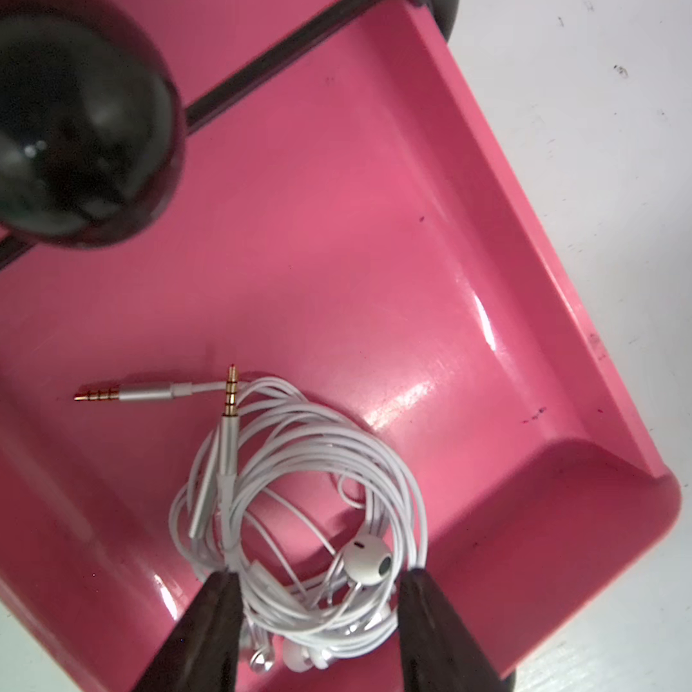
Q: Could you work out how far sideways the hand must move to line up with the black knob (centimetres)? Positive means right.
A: -3.7
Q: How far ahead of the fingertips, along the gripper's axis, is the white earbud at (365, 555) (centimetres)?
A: 3.7
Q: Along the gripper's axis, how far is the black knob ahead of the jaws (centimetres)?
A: 0.6
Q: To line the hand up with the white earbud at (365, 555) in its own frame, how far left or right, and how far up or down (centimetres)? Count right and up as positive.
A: (+1.5, -3.5)
